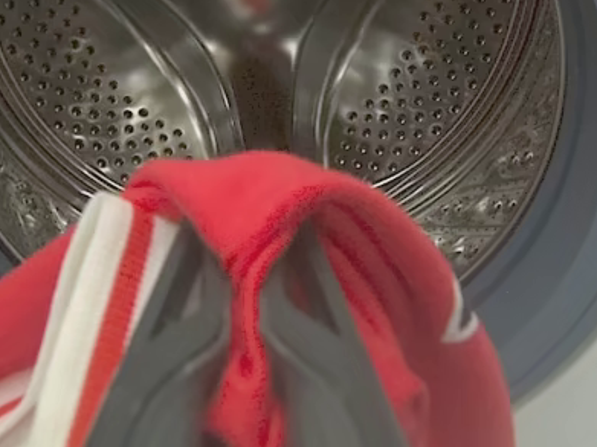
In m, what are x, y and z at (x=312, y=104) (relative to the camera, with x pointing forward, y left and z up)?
(0.707, -0.011, 0.113)

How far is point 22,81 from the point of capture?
2.243ft

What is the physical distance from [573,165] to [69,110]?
0.504 meters

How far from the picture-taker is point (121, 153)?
714 mm

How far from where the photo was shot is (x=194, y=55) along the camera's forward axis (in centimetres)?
67.2

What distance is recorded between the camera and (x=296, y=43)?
2.221ft

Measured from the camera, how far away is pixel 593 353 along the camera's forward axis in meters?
0.356

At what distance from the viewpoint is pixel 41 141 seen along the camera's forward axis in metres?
0.705

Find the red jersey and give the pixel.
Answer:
[390, 334]

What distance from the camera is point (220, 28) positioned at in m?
0.663

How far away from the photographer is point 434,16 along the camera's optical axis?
2.213ft

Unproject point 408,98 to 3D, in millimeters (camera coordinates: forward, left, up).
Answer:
(708, -102, 118)
